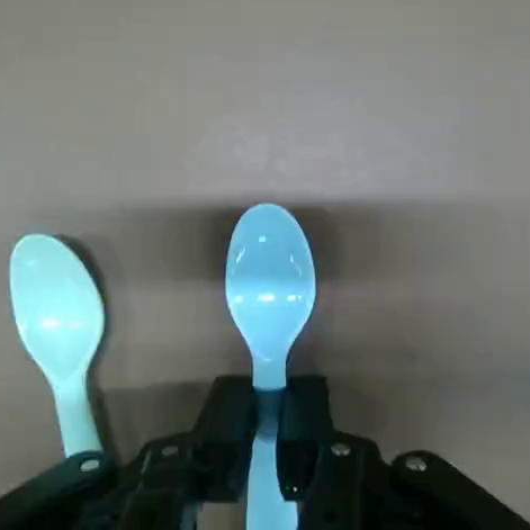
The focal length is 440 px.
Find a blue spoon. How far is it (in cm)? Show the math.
Position in the image: (59, 310)
Opposite edges: (28, 350), (101, 334)
Size in the image = sqrt((101 - 28)^2 + (350 - 334)^2) = 75 px
Actual size: about 2.7 cm
Depth = focal length * actual size / size in the image = 440 * 2.7 / 75 = 15.8 cm
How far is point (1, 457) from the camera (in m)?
0.176
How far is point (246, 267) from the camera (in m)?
0.147
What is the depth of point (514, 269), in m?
0.162
